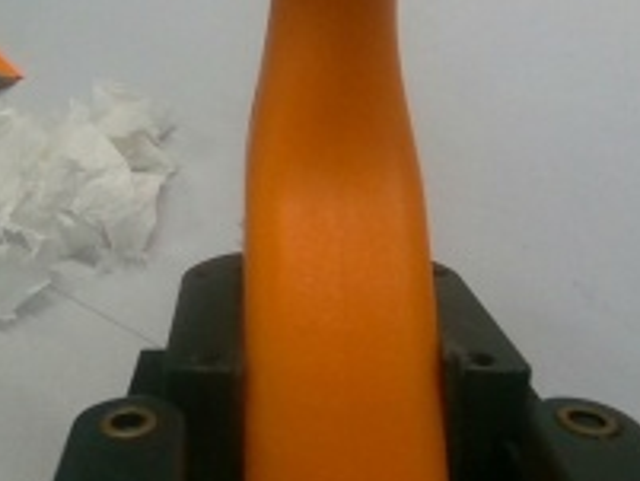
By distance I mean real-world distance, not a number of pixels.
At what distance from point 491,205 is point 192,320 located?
19.4 centimetres

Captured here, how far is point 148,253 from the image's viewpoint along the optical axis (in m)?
0.262

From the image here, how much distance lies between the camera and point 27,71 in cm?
37.8

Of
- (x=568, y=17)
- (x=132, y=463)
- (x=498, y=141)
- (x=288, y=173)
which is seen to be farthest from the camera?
(x=568, y=17)

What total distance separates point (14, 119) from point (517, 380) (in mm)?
275

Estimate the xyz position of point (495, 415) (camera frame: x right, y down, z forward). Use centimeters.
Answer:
(1.9, 1.9, 7.6)

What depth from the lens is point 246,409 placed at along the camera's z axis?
0.075m

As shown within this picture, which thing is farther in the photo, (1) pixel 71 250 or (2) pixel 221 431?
(1) pixel 71 250

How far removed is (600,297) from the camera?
225mm

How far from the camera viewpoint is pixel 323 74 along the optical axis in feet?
0.286

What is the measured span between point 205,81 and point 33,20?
0.504 ft

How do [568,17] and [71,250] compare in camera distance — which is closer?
[71,250]

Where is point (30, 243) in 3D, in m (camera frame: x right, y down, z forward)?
(-0.110, 0.001, 0.253)

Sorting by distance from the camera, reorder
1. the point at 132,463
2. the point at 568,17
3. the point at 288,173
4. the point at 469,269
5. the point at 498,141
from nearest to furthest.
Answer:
the point at 132,463
the point at 288,173
the point at 469,269
the point at 498,141
the point at 568,17

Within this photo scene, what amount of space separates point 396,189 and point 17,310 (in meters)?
0.206

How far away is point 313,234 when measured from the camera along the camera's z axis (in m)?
0.081

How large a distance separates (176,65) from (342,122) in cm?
29.8

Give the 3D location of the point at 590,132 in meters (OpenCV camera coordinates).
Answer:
(0.106, -0.042, 0.286)

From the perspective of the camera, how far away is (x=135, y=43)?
0.388 metres

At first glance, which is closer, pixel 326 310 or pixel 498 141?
pixel 326 310

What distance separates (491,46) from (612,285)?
0.154 metres

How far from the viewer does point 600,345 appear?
212 mm

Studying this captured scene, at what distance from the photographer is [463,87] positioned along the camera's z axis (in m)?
0.318
